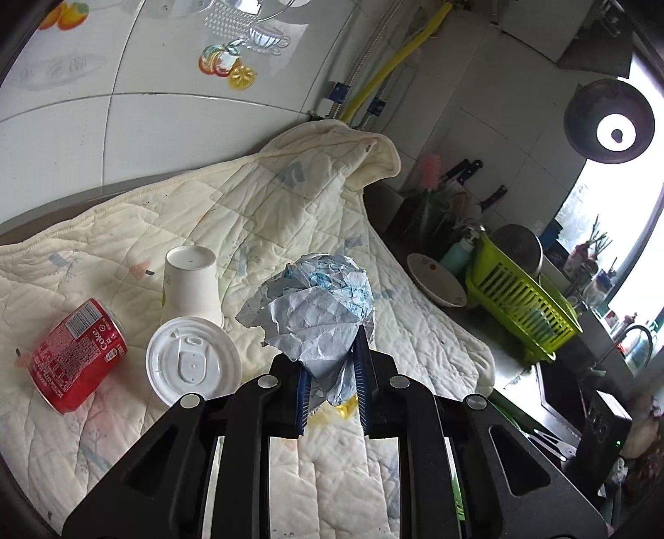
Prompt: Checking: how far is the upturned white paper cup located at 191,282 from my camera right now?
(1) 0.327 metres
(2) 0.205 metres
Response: 2

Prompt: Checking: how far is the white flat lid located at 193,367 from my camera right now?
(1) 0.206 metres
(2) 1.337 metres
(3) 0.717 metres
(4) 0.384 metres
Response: 1

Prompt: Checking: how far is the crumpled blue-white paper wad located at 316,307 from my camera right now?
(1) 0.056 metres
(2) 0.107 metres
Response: 2

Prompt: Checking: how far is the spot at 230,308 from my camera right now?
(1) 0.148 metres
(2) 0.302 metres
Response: 2

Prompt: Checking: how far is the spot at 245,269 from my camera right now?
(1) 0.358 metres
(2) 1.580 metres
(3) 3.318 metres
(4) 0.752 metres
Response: 1

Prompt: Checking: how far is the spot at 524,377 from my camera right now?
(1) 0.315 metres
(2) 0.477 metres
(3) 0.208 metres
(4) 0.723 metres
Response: 2

